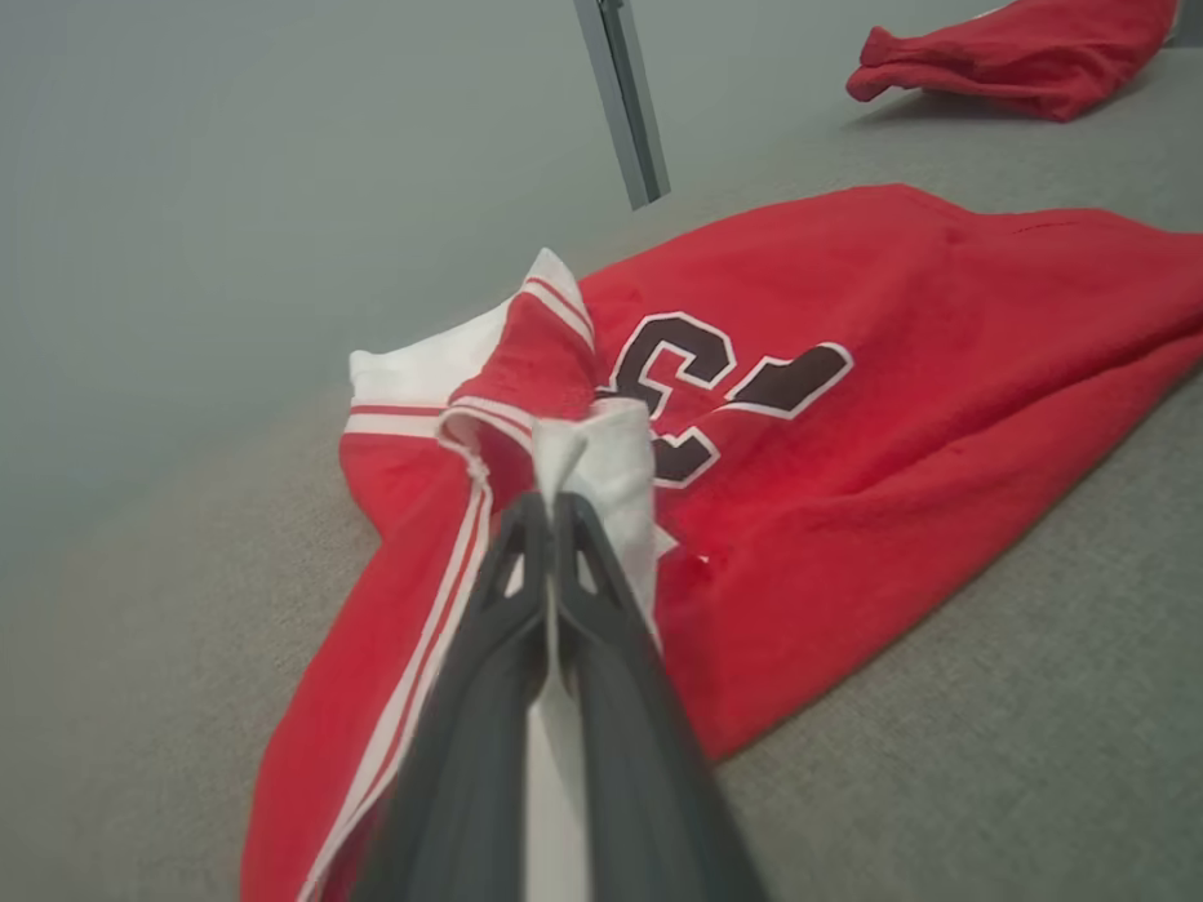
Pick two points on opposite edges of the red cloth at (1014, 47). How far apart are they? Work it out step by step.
Actual size ~ 16.1 cm
Edges: (864, 47), (1159, 47)
Apparent size = 1159 - 864 = 295 px
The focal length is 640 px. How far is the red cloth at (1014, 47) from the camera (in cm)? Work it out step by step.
Depth = focal length * actual size / apparent size = 640 * 16.1 / 295 = 34.9 cm
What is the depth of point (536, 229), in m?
0.745
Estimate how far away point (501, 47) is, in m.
0.644
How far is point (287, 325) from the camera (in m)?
0.659
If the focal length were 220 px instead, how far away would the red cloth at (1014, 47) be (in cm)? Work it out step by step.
Depth = focal length * actual size / apparent size = 220 * 16.1 / 295 = 12.0 cm
